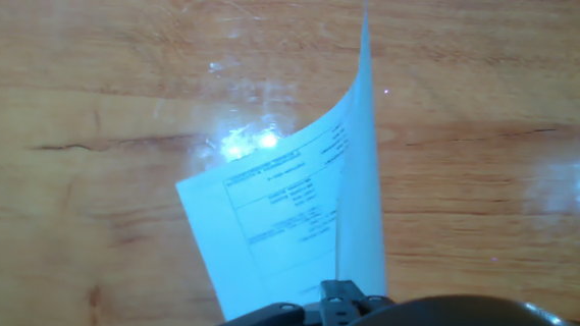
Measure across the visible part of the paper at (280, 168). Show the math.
Physical size: about 15.9 cm
Edge pixels: (200, 174), (375, 162)
Apparent size = sqrt((375 - 200)^2 + (174 - 162)^2) = 175 px
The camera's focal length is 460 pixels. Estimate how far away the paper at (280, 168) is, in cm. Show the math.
Depth = focal length * physical size / apparent size = 460 * 15.9 / 175 = 41.8 cm
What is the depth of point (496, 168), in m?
0.406
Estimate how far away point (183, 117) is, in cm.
43.3
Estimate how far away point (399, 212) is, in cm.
40.8
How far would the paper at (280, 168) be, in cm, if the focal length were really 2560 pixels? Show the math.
Depth = focal length * physical size / apparent size = 2560 * 15.9 / 175 = 232.6 cm
